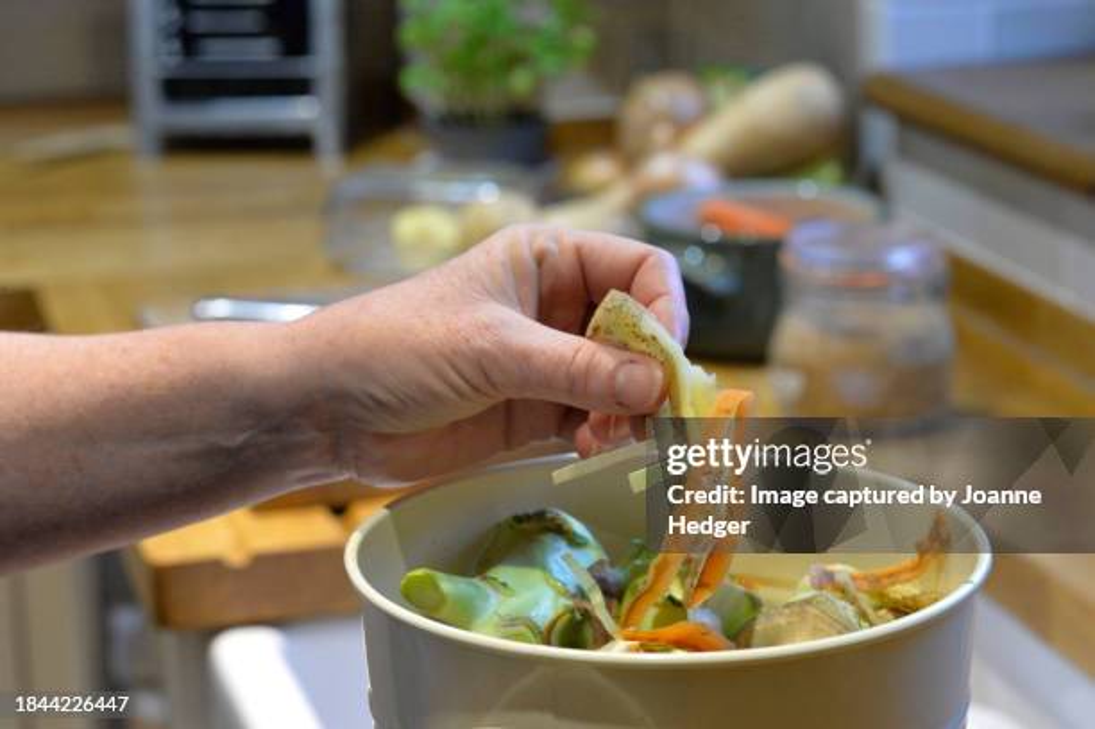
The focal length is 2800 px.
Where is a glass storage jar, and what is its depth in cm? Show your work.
Pixel: (863, 325)
Edges: (850, 224), (874, 416)
Apparent size = sqrt((874 - 850)**2 + (416 - 224)**2) = 193 px
True size ~ 13.3 cm
Depth = focal length * true size / apparent size = 2800 * 13.3 / 193 = 193.0 cm
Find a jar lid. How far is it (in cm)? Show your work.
Pixel: (863, 255)
Edges: (784, 249), (945, 262)
Apparent size = sqrt((945 - 784)**2 + (262 - 249)**2) = 162 px
True size ~ 11.2 cm
Depth = focal length * true size / apparent size = 2800 * 11.2 / 162 = 193.6 cm
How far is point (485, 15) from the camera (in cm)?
264.9
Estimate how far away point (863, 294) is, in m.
1.931
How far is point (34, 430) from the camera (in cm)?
129.3
